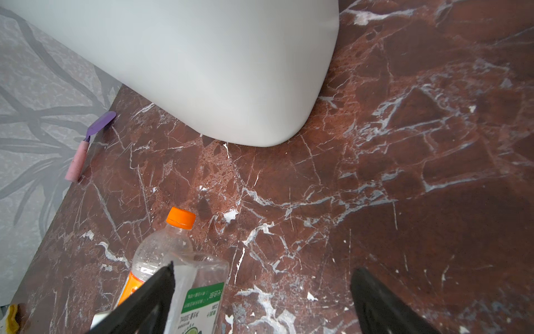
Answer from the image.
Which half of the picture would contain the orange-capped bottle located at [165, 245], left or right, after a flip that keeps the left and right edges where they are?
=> Left.
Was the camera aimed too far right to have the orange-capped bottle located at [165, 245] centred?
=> Yes.
